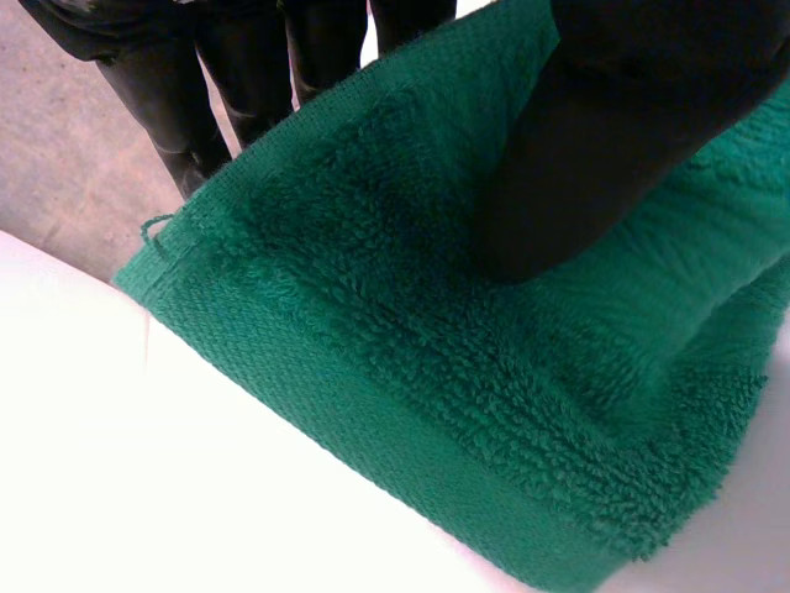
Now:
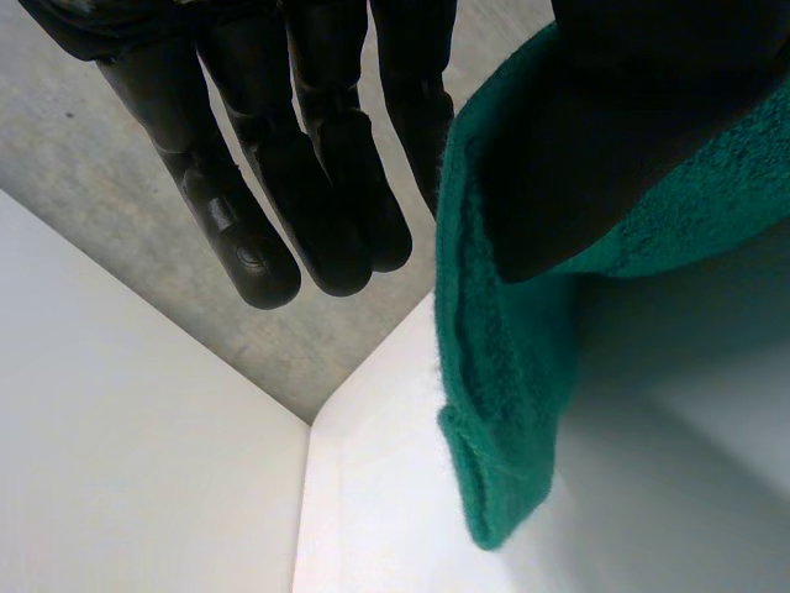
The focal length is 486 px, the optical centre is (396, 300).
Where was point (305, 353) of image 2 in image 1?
[131, 230]
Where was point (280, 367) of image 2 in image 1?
[104, 248]
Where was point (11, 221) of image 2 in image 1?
out of view
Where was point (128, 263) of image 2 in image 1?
out of view
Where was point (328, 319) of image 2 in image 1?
[151, 190]
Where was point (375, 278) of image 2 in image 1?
hidden
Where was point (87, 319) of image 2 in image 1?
out of view
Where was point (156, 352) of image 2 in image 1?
out of view
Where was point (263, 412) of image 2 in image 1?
[91, 294]
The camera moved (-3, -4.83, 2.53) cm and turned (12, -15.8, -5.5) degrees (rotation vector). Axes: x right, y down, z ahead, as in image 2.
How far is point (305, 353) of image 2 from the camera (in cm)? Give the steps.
Match in image 1: (131, 230)
Lens distortion: small
With the camera's turn undone = (131, 230) rotated by (-12, 15.8, 5.5) degrees = (290, 318)
Disparity in y = 318 - 353 = -35 px
Pixels from centre = 318 - 300 = 18 px
Depth = (focal length * move down - pixels from centre * move ahead) / disparity = (486 * (-4.83) - 18 * 2.53) / (-35) = (-2347.38 - 45.54) / (-35) = -2392.92 / (-35) = 68.4 cm
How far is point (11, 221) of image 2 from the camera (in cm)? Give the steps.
Match in image 1: out of view, so can't triangulate
Depth: about 54.2 cm
